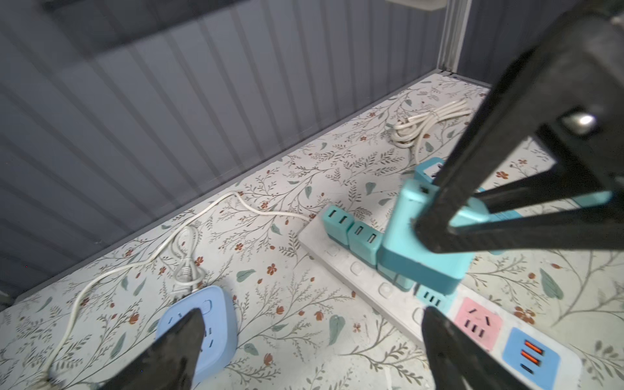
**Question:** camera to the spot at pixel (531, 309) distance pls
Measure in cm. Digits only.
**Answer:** 24.2

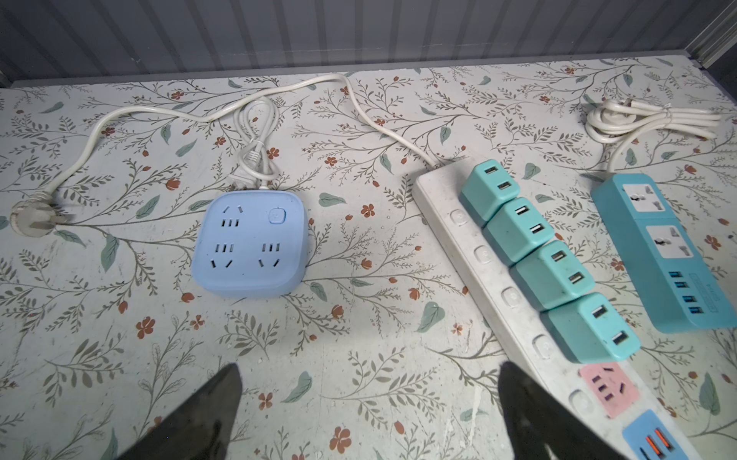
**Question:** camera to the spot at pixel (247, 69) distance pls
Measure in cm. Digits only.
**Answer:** 42.8

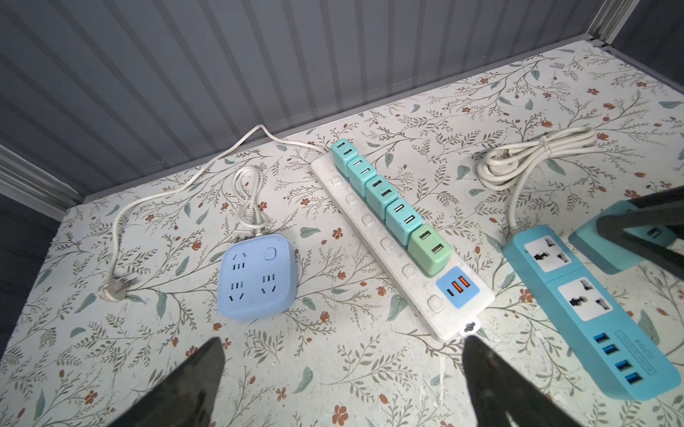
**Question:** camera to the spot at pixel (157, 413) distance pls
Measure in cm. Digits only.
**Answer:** 6.4

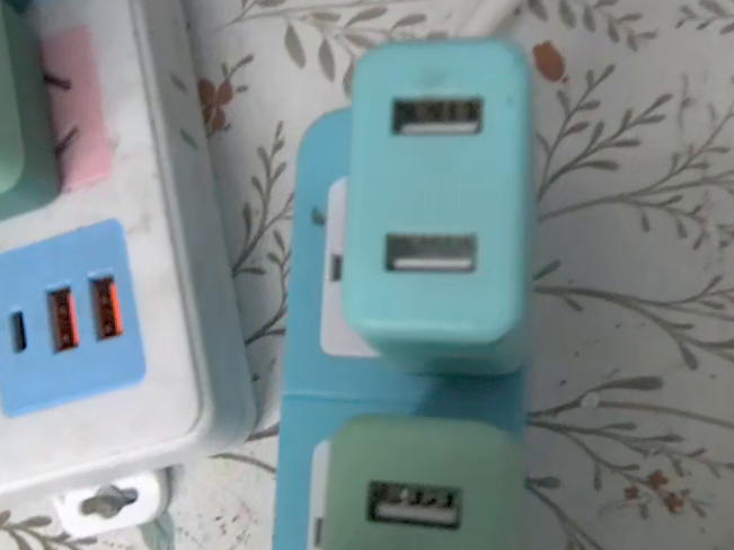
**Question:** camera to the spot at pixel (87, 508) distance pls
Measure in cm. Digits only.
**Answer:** 18.3

